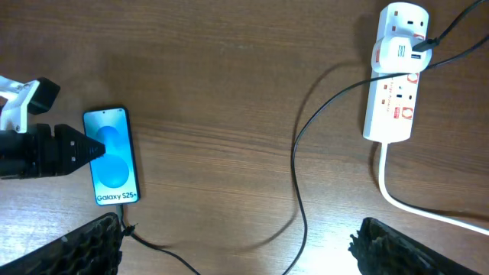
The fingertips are 12 in off the table.
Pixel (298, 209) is 0 in above the table.
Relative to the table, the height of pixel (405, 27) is 1 in.
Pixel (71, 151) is 3 in above the table.
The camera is 16 in above the table.
